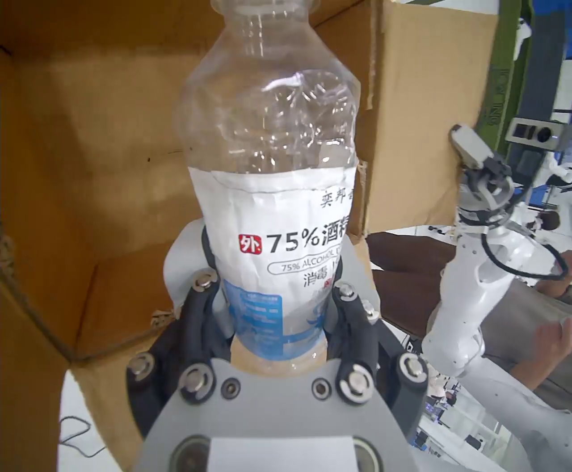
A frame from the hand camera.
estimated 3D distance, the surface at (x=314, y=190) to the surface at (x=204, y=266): 6.5 centimeters.
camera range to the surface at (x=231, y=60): 6.3 centimeters.
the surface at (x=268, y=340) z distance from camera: 9.6 centimeters.
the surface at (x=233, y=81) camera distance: 6.2 centimeters.
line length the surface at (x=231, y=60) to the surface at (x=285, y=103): 2.2 centimeters.
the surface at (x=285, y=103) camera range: 6.3 centimeters.
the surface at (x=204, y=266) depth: 10.3 centimeters.
